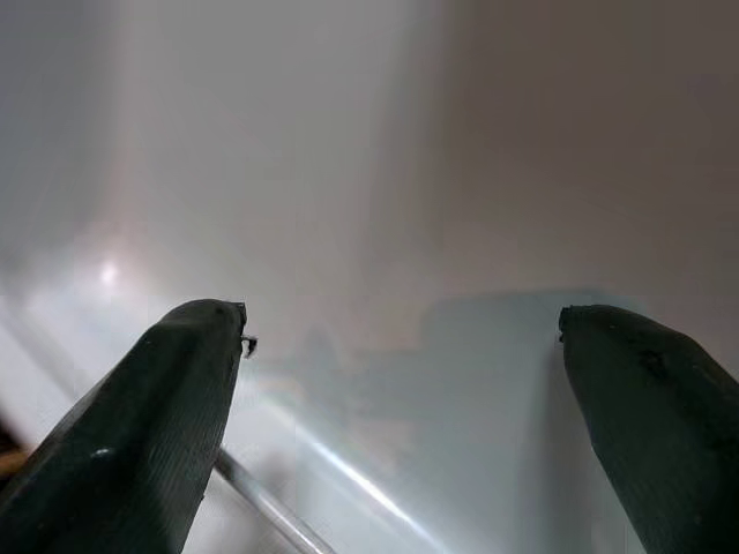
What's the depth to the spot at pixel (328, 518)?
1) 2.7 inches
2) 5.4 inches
2
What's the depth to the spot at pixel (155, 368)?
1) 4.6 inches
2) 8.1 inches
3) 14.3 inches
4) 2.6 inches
4
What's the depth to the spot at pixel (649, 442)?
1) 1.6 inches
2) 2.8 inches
2
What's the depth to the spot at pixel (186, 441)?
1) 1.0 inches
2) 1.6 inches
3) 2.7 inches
3
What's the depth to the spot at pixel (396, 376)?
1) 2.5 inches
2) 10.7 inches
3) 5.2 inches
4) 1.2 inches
3
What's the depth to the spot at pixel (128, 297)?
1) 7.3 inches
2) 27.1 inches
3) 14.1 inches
1
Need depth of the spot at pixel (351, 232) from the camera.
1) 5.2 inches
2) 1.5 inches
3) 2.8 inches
1
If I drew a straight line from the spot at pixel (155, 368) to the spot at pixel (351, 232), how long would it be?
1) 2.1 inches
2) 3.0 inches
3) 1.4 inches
2
